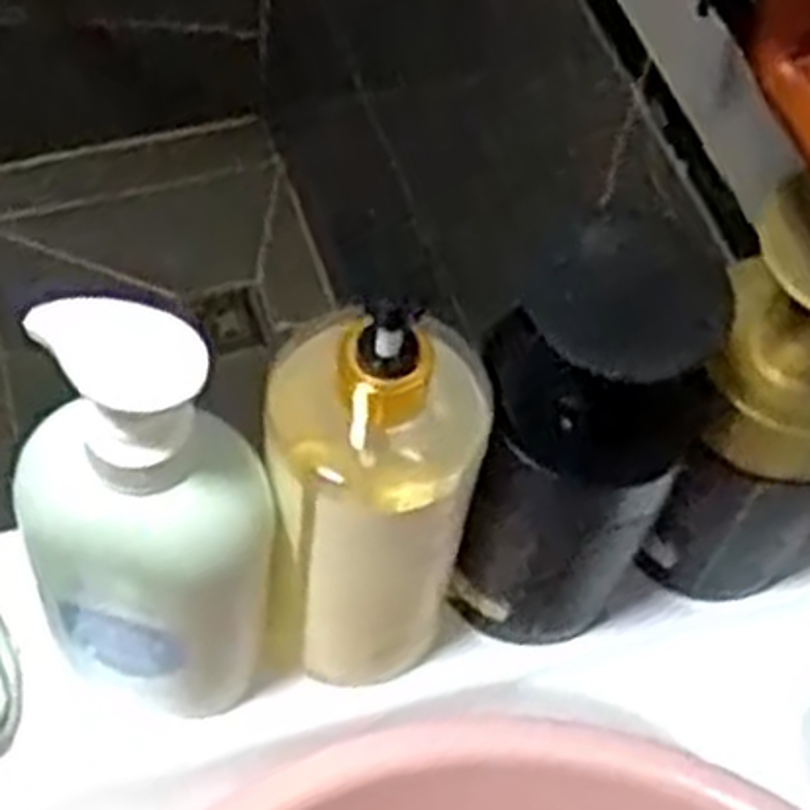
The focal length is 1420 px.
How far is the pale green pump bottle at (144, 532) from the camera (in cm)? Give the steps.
Opposite edges: (158, 307), (130, 699)
True size ≈ 13.8 cm
Size in pixels = √((158 - 130)² + (699 - 307)²) = 393 px
Distance = focal length × true size / size in pixels = 1420 × 13.8 / 393 = 49.9 cm
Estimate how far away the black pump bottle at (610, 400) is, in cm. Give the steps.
Opposite edges: (643, 214), (512, 643)
True size ≈ 16.9 cm
Size in pixels = √((643 - 512)² + (643 - 214)²) = 449 px
Distance = focal length × true size / size in pixels = 1420 × 16.9 / 449 = 53.4 cm
